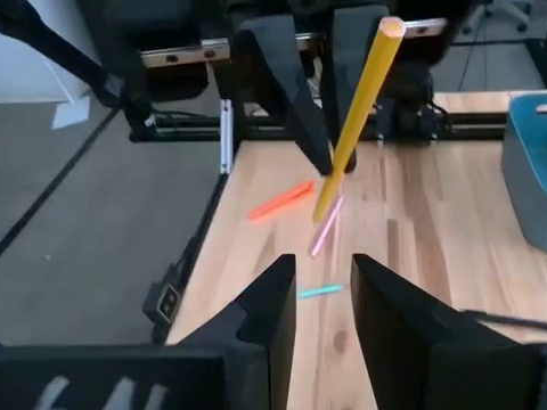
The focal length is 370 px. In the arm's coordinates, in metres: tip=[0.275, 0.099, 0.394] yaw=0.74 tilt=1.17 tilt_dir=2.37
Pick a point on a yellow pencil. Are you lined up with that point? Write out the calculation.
Yellow pencil: pixel (391, 30)
Going straight down, the gripper lands: below the picture
Gap right in the picture ≈ 0.021 m
Gap up in the picture ≈ 0.028 m
Picture right, in the arm's axes = (cos(yaw), sin(yaw)) = (cos(0.74), sin(0.74)) = (0.738, 0.674)
Picture up, in the arm's axes = (-sin(yaw), cos(yaw)) = (-0.674, 0.738)
Move = gap right × picture right + gap up × picture up = 0.021 × (0.738, 0.674) + 0.028 × (-0.674, 0.738) = (-0.003, 0.035) m
Target = tip + move = (0.275, 0.099) + (-0.003, 0.035) = (0.272, 0.134) m
Length of the move = √((-0.003)² + 0.035²) = 0.035 m
Lined up (within 0.02 m)? 0.035 ≥ 0.02, so no
